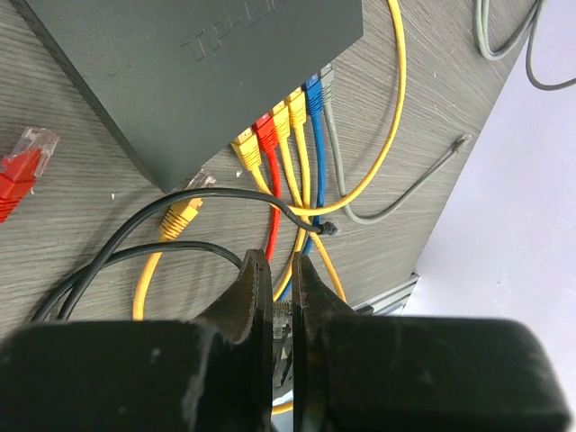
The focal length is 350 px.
Compute the lateral displacement of the red plug at pixel <22, 166> from the center of the fingertips. [centimetres] Just the number. Use signs: + is right. -9.6
How far ahead, along the approach direction, is the red plug at pixel <22, 166> from the gripper fingers, in centimetres? Just the number. 1.8
